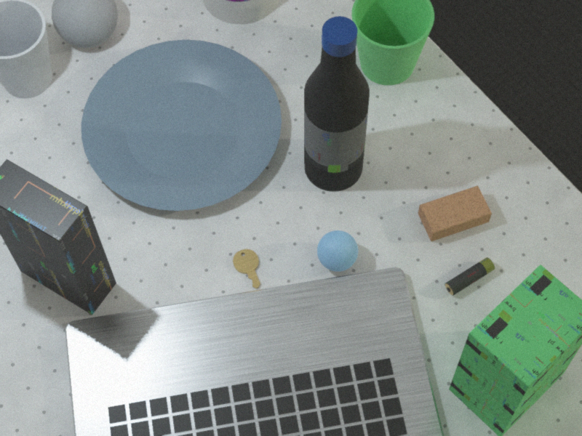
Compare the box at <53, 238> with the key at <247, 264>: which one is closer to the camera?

Pretty sure it's the box.

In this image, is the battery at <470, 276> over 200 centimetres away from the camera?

No.

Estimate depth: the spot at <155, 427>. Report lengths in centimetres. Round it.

I'd say 102 centimetres.

